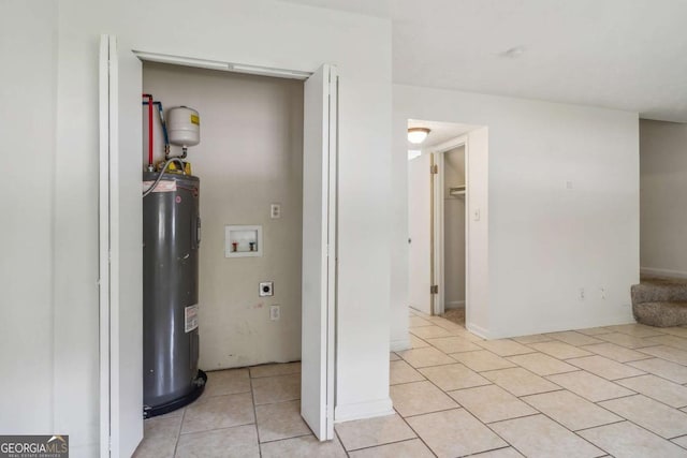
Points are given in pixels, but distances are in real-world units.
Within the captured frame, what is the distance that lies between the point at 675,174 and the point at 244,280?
573cm

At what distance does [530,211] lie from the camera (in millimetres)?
3863

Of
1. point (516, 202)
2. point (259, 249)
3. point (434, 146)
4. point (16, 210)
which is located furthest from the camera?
point (434, 146)

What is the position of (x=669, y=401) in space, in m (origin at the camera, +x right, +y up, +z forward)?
(2.19, -1.16, 2.45)

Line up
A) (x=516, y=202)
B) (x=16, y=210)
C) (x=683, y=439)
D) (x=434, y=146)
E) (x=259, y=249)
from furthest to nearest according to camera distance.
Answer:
(x=434, y=146) > (x=516, y=202) > (x=259, y=249) > (x=683, y=439) > (x=16, y=210)

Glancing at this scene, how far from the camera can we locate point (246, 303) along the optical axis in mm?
2986

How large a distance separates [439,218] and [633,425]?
2799 millimetres

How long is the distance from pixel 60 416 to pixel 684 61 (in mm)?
4848

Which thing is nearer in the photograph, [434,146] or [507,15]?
[507,15]

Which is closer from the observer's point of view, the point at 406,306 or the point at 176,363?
the point at 176,363

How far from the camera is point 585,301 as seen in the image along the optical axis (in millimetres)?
4109

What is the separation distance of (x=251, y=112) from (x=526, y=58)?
2.23 m

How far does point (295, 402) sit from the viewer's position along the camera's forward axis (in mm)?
2406

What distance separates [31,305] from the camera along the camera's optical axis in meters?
1.65

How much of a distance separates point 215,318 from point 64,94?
1815 mm

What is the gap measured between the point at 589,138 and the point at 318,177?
3.63 metres

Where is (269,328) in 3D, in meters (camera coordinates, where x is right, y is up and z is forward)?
(-0.61, -0.83, 3.04)

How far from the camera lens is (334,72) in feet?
6.59

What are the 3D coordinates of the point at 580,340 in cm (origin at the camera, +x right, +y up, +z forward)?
(240, -113, 369)

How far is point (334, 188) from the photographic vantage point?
2.04 meters

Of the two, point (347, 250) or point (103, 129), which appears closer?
point (103, 129)

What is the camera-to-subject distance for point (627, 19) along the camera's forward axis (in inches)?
90.7

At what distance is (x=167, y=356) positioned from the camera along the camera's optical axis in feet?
7.62
